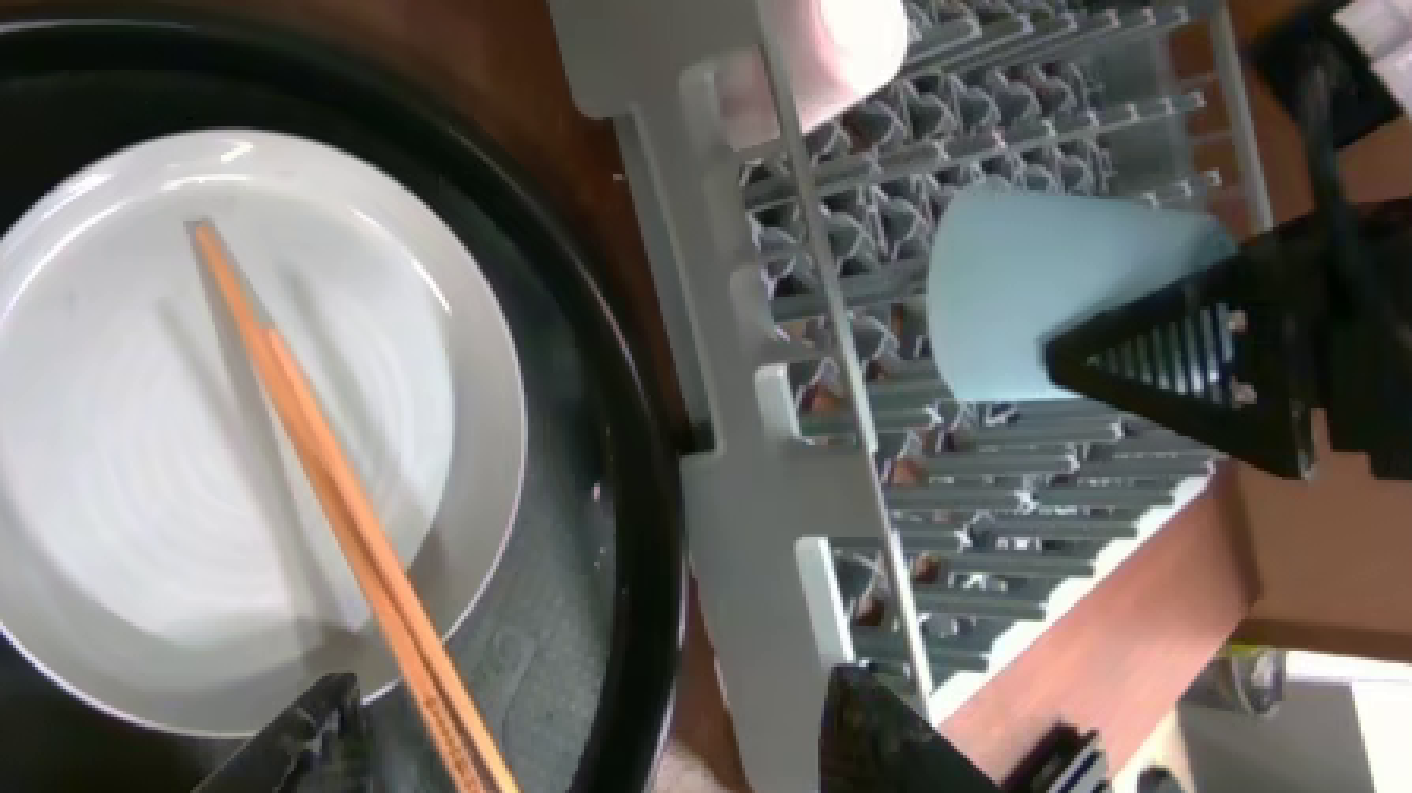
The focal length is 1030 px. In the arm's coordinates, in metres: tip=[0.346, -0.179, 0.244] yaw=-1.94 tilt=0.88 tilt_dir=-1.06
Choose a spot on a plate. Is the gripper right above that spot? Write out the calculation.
Plate: pixel (146, 554)
Spot straight below the gripper: (57, 598)
Offset right in the picture ~ 0.024 m
Offset up in the picture ~ 0.012 m
Picture right, in the arm's axes = (cos(yaw), sin(yaw)) = (cos(-1.94), sin(-1.94)) = (-0.361, -0.933)
Picture up, in the arm's axes = (-sin(yaw), cos(yaw)) = (0.933, -0.361)
Move = offset right * picture right + offset up * picture up = 0.024 * (-0.361, -0.933) + 0.012 * (0.933, -0.361) = (0.003, -0.027) m
Target = tip + move = (0.346, -0.179) + (0.003, -0.027) = (0.349, -0.206) m
Length of the move = sqrt(0.003**2 + (-0.027)**2) = 0.027 m
Lined up (within 0.02 m)? 0.027 >= 0.02, so no
